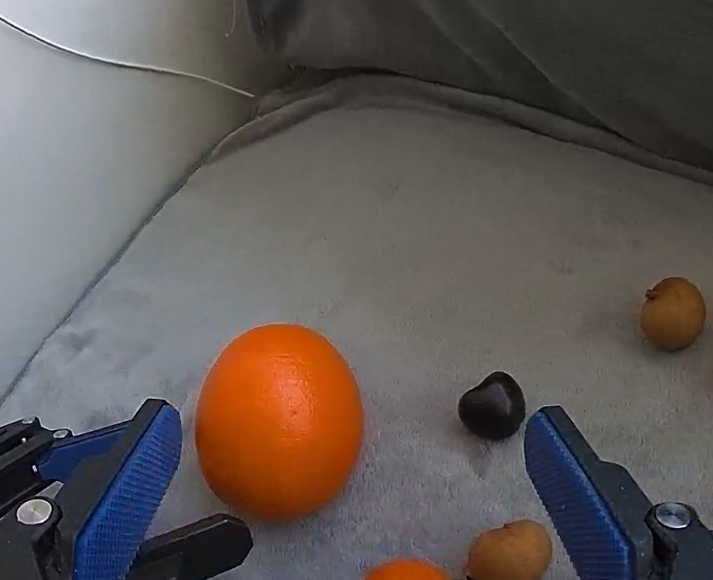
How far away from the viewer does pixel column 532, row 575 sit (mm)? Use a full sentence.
Measured from the camera, pixel column 532, row 575 is 133mm away.
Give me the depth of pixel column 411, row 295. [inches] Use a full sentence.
Measured from the camera, pixel column 411, row 295 is 9.2in away.
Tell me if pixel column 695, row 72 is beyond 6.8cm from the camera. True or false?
True
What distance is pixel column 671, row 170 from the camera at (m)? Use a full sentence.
Pixel column 671, row 170 appears at a camera distance of 0.222m.
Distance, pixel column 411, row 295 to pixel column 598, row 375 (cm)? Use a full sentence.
Pixel column 411, row 295 and pixel column 598, row 375 sit about 9.3cm from each other.
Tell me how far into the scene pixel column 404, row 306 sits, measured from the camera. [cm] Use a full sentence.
Along the camera's viewing axis, pixel column 404, row 306 is 23.2cm out.
